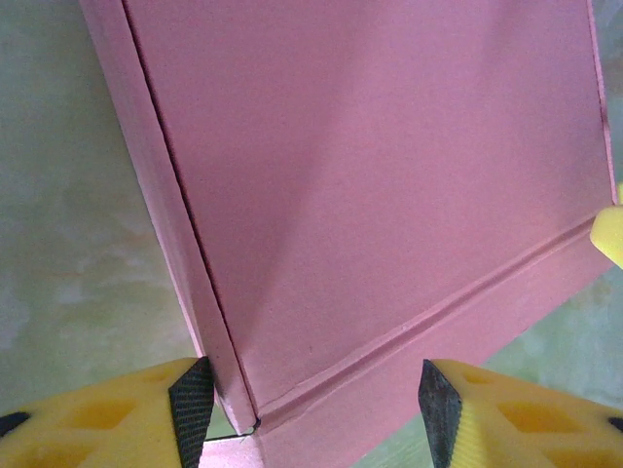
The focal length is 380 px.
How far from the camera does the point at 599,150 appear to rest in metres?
0.173

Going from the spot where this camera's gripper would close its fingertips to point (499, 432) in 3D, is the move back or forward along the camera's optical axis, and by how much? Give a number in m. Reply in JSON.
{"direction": "back", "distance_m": 0.037}

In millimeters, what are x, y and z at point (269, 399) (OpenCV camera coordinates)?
(-11, 41, 95)

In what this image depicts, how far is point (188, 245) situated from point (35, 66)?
5.8 cm

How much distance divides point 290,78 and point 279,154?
0.77 inches

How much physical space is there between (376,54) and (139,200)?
3.07 inches

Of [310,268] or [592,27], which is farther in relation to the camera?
[592,27]

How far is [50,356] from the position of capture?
0.093 m

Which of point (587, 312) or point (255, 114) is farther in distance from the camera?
point (587, 312)

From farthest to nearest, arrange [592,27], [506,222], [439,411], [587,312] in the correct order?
[587,312] → [592,27] → [506,222] → [439,411]

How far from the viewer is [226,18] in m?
0.087

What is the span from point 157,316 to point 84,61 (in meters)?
0.069

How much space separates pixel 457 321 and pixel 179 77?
4.34 inches

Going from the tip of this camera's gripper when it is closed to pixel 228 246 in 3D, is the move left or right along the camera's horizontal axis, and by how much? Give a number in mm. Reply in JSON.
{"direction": "left", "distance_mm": 20}

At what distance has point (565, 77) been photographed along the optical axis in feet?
0.519

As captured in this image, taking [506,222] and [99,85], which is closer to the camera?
[99,85]

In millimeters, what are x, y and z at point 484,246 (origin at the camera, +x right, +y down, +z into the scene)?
(61, 4, 135)

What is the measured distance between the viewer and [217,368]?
9.1 centimetres

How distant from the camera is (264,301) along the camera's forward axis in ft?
0.308

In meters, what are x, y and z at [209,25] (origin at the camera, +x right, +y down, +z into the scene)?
(-0.023, -0.047, 0.085)

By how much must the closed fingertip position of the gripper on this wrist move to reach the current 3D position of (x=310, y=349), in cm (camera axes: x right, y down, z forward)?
(-0.1, 0.1, 0.6)

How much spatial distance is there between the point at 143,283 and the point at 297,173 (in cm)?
5.2

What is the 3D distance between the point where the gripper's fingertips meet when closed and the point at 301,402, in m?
0.016

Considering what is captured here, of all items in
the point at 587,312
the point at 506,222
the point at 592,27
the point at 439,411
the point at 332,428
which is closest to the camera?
the point at 439,411

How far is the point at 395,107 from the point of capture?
0.114 m

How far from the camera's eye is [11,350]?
0.293 feet

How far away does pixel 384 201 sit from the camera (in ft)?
0.368
